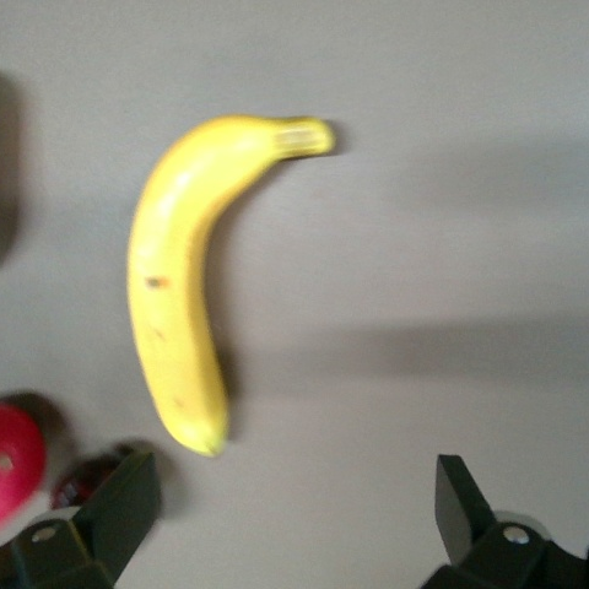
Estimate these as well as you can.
- What lateral offset do the fingertips have to make up to be aligned with the banana located at [179, 276]? Measure in centimeters.
- Left: 6.2 centimeters
- please estimate depth for the banana located at [179, 276]
Measure in centimeters.
- 23.6 centimeters
